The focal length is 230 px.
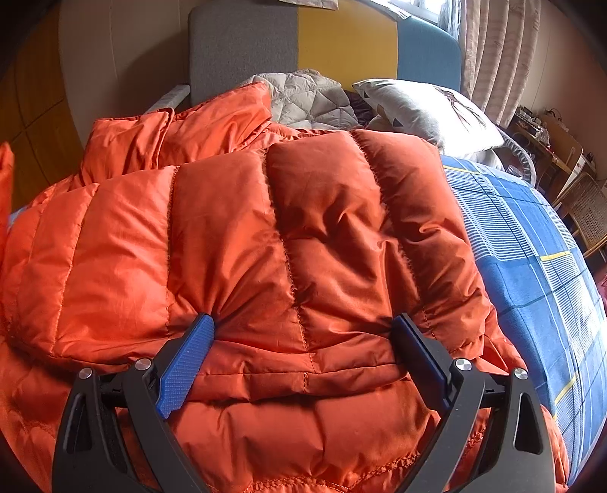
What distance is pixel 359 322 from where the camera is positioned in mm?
106

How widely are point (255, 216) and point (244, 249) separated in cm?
1.9

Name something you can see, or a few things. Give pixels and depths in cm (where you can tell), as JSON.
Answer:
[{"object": "white pillow", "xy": [424, 109], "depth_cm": 44.2}, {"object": "cluttered desk", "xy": [549, 140]}, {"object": "blue plaid sheet", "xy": [538, 272]}, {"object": "grey quilted garment", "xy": [303, 94], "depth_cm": 54.0}]

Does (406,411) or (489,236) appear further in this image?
(489,236)

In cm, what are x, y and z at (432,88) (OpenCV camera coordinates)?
(39.3, -50.1, 50.1)

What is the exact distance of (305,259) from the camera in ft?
0.385

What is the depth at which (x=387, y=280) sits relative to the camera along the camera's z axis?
4.64 inches

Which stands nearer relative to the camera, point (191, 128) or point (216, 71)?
point (191, 128)

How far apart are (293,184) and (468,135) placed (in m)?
0.623

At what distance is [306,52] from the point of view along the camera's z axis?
571 mm

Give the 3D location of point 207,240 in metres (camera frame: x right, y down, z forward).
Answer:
(-0.052, -0.007, 0.120)

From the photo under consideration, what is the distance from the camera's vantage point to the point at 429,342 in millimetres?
83

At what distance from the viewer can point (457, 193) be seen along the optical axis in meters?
0.225

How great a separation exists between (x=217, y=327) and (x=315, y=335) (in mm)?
49

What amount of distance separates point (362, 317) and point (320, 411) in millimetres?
49

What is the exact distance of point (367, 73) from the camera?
25.10 inches

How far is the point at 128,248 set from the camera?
0.106 metres

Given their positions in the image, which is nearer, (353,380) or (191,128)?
(353,380)
